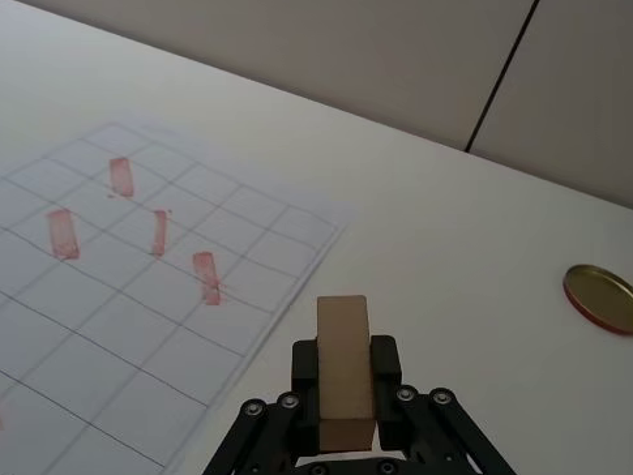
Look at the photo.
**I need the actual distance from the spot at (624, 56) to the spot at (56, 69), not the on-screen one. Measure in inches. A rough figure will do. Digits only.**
18

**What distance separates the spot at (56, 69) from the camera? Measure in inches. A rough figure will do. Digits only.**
16

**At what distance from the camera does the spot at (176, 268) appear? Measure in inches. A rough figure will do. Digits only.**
12

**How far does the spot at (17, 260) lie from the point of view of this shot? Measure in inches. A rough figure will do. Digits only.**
11

